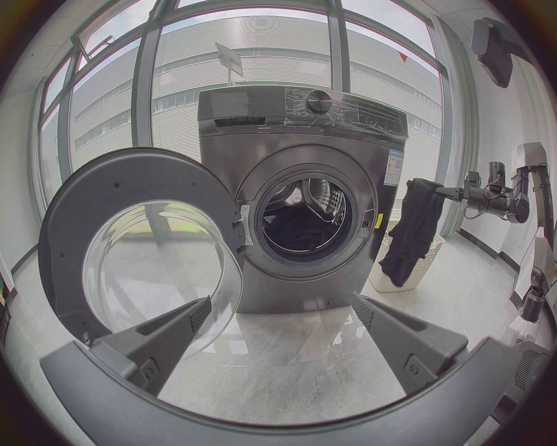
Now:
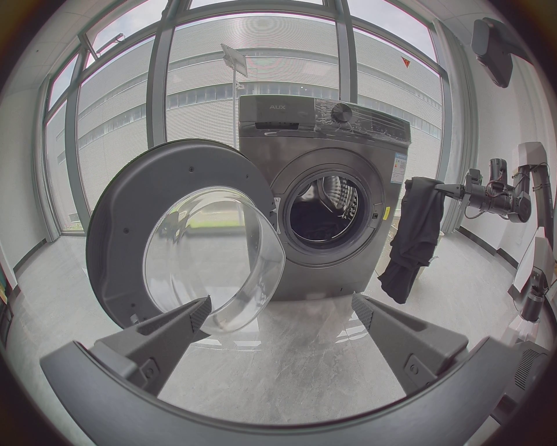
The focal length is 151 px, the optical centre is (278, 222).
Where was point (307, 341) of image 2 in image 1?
[287, 358]
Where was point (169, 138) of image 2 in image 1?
[155, 141]
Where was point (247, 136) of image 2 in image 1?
[207, 136]
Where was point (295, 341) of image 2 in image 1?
[274, 358]
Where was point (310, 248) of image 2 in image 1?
[290, 259]
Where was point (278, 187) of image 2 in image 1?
[247, 191]
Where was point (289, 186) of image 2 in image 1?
[260, 191]
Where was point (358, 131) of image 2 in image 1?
[341, 123]
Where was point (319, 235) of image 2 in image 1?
[303, 244]
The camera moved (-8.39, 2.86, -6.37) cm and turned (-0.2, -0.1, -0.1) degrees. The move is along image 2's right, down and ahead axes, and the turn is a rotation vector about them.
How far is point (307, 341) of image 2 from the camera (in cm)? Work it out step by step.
Match in image 1: (287, 358)
Lens distortion: too large to triangulate
Depth ≈ 50.9 cm
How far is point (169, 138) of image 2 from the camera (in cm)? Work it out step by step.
Match in image 1: (155, 141)
Lens distortion: too large to triangulate
Depth ≈ 94.1 cm
